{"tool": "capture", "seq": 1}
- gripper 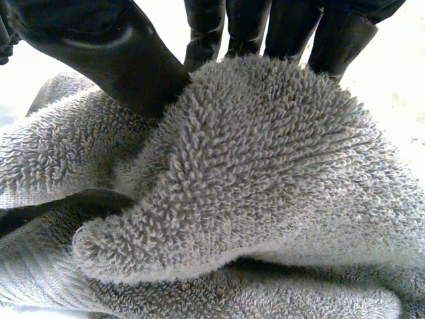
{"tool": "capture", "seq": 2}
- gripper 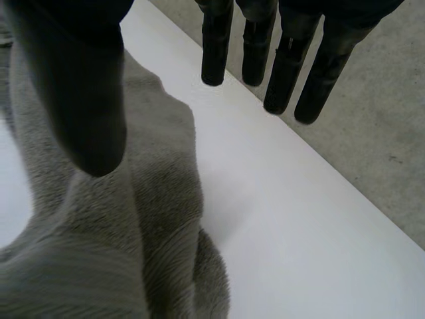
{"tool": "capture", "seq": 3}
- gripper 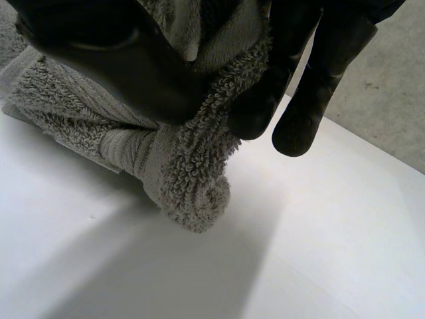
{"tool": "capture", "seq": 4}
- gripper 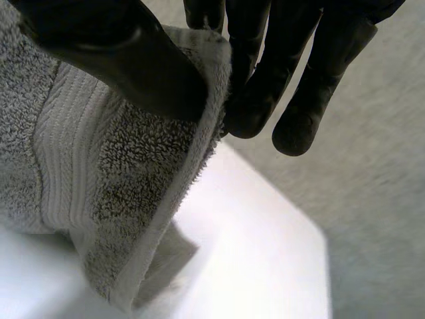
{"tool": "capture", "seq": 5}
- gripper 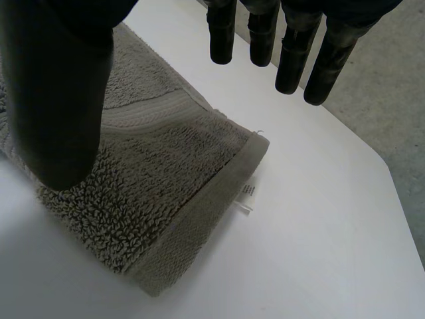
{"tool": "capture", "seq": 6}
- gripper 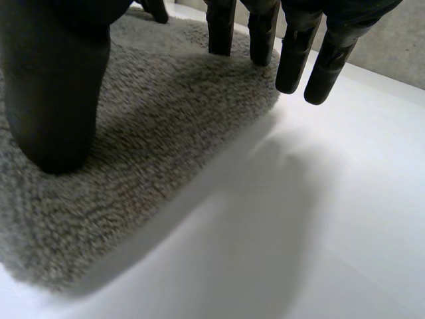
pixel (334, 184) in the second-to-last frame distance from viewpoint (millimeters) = 338
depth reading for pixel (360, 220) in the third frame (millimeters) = 265
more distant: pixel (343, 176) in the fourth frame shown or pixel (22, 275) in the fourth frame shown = pixel (343, 176) in the fourth frame shown
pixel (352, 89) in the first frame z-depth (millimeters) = 598
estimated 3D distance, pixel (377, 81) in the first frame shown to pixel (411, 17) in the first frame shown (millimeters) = 126
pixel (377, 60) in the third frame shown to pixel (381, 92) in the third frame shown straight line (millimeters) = 69
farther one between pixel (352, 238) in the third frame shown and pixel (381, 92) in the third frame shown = pixel (381, 92) in the third frame shown
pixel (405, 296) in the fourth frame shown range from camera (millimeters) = 705
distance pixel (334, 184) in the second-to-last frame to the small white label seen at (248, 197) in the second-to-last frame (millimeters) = 173
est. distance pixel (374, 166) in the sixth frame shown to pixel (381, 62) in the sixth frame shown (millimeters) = 400
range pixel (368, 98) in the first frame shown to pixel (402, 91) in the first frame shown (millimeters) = 64
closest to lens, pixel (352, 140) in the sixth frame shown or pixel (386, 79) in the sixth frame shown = pixel (352, 140) in the sixth frame shown
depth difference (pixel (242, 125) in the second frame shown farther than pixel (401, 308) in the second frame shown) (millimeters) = 175
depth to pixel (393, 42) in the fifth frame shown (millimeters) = 533
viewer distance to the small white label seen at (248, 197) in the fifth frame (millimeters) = 222
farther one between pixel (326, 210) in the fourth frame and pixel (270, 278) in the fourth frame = pixel (326, 210) in the fourth frame
